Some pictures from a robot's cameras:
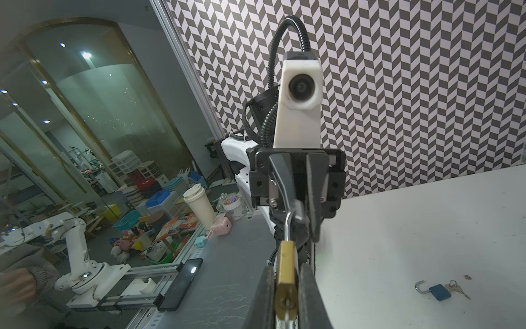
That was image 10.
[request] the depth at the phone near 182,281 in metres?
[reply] 0.605 meters.
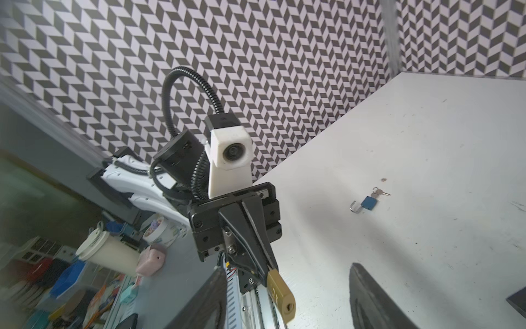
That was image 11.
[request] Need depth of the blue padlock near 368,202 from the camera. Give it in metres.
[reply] 0.400 meters from the camera.
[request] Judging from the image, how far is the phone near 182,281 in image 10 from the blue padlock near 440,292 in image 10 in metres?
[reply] My estimate is 0.706 meters.
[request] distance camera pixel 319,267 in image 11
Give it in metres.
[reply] Roughly 0.365 meters from the viewpoint.
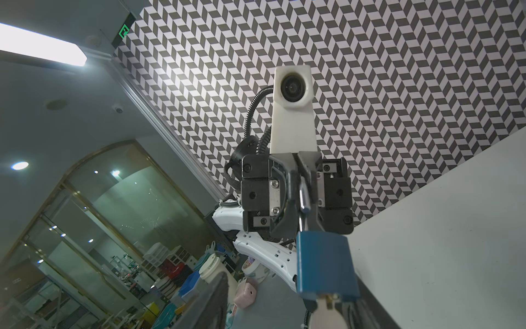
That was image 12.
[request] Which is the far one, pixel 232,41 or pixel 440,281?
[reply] pixel 232,41
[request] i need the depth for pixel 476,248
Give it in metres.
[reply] Maybe 0.333 meters.
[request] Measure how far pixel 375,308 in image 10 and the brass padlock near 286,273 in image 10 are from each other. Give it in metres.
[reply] About 0.427 meters apart.
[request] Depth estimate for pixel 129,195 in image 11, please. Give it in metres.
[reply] I'd estimate 0.405 meters.
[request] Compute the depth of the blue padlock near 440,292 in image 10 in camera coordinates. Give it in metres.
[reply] 0.370 meters from the camera.
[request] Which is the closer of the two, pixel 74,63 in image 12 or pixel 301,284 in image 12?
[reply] Pixel 301,284 in image 12, by the look of it.
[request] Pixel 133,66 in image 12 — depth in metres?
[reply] Estimated at 0.612 meters.
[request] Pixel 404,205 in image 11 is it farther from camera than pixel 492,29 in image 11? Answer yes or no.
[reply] no
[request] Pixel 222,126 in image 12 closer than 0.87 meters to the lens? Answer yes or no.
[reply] yes
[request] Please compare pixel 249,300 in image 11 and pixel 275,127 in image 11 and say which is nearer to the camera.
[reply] It's pixel 249,300 in image 11.
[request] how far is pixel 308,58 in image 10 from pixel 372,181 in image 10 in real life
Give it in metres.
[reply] I get 0.686 meters.
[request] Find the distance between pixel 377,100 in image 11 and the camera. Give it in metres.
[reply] Close to 0.655 meters.
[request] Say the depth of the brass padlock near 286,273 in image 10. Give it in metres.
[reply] 0.082 meters from the camera.
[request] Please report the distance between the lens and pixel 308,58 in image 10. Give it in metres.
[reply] I'd estimate 0.153 meters.
